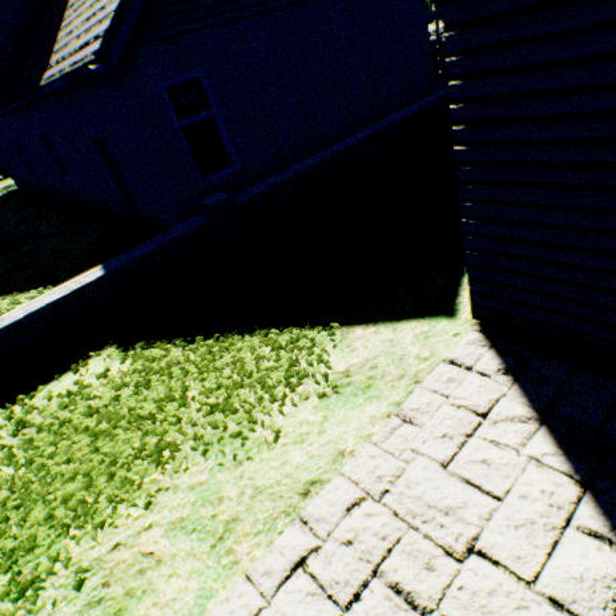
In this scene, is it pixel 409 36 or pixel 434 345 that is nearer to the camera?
pixel 434 345

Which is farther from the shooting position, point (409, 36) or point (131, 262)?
point (409, 36)

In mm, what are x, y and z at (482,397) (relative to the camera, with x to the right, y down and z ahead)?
(1517, 770, 3606)

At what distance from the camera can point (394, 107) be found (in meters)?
12.6

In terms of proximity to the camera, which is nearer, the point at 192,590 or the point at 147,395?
the point at 192,590

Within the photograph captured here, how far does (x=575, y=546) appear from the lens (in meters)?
2.51

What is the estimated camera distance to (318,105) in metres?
10.8

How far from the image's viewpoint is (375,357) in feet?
14.5

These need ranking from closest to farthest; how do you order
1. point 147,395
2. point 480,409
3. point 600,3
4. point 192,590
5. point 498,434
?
point 600,3 → point 192,590 → point 498,434 → point 480,409 → point 147,395

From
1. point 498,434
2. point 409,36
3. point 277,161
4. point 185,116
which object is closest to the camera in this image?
point 498,434

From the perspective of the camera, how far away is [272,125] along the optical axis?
10.1m

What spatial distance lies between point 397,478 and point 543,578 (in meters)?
1.10

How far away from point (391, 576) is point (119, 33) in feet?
28.5

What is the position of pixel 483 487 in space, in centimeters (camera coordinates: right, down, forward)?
(126, 128, 297)

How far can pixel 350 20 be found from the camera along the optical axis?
10.8 metres

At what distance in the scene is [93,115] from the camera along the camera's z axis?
30.8ft

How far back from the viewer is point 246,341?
5.26 metres

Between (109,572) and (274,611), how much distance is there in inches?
55.6

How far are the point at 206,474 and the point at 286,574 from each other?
123 cm

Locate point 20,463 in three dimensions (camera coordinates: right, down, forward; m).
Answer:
(-2.96, 1.61, 4.61)

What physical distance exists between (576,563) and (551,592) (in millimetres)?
241

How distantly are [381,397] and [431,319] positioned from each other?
3.98 ft

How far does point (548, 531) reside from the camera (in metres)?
2.62
